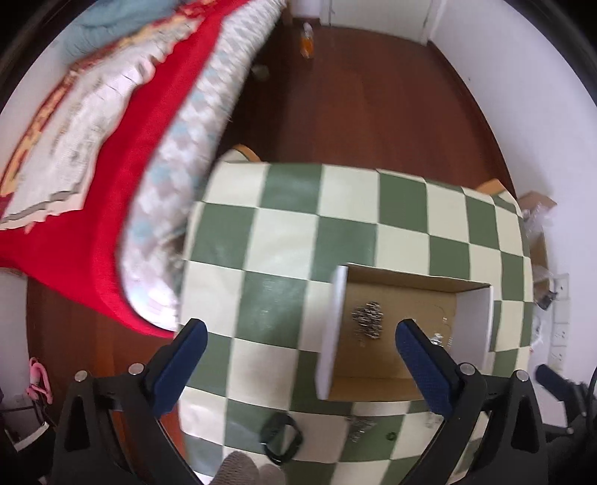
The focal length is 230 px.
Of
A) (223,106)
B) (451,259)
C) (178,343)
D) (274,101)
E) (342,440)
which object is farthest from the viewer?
(274,101)

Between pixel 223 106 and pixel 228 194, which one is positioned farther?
pixel 223 106

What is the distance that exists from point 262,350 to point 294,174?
225 mm

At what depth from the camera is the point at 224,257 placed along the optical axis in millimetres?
266

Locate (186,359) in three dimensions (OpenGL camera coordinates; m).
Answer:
(-0.049, -0.045, -0.081)

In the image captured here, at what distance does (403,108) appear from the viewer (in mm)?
893

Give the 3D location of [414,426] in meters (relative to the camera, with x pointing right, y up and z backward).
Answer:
(0.153, -0.232, -0.211)

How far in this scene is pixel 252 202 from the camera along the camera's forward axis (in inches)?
11.14

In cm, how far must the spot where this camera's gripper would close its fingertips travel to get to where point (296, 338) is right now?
13.0

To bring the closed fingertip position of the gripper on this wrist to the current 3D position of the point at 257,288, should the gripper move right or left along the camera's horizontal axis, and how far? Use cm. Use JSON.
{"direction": "left", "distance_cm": 4.9}

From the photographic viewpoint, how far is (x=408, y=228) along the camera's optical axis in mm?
273

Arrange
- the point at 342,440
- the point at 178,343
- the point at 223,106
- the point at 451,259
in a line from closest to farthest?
the point at 178,343
the point at 342,440
the point at 451,259
the point at 223,106

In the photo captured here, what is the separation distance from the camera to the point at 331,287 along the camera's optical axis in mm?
257

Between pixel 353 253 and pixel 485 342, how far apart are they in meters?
0.191

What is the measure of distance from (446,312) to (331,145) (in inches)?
30.15

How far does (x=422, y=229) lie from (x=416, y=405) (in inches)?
9.26

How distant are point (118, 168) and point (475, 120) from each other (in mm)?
1650

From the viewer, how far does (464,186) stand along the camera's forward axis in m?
0.794

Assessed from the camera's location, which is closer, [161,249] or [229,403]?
[229,403]

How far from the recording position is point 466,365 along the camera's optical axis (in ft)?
0.207

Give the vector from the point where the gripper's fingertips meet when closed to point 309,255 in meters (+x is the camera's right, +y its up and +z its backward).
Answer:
(0.012, 0.032, -0.136)

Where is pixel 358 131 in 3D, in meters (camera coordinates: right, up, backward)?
(0.247, 0.510, -0.844)

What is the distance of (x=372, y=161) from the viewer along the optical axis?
81.0 centimetres

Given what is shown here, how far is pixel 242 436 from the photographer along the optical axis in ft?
0.699

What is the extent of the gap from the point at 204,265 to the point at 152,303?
99 mm

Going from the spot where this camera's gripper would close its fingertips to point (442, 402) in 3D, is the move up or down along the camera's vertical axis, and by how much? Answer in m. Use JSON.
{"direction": "down", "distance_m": 0.019}

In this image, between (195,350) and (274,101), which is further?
(274,101)
